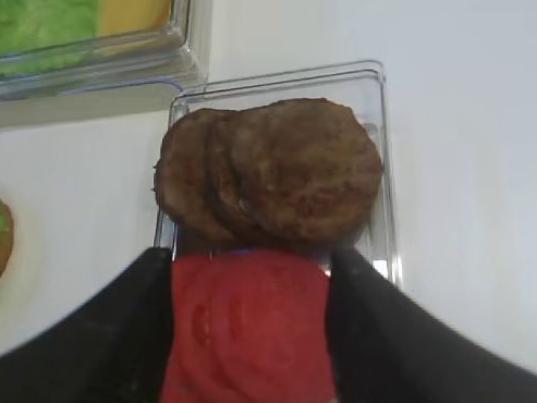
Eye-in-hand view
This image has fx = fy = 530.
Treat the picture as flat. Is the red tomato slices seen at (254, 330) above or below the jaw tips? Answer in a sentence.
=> In the picture, the red tomato slices seen at (254, 330) is below the jaw tips.
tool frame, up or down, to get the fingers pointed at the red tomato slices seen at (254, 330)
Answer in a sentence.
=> To aim directly at the red tomato slices seen at (254, 330), the end effector must shift, in its own frame, down.
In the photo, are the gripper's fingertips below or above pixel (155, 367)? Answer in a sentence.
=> The gripper's fingertips appear above pixel (155, 367) in the photo.
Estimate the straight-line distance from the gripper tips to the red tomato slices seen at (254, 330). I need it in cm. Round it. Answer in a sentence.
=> The distance from the fingertips to the red tomato slices seen at (254, 330) is 16 cm.
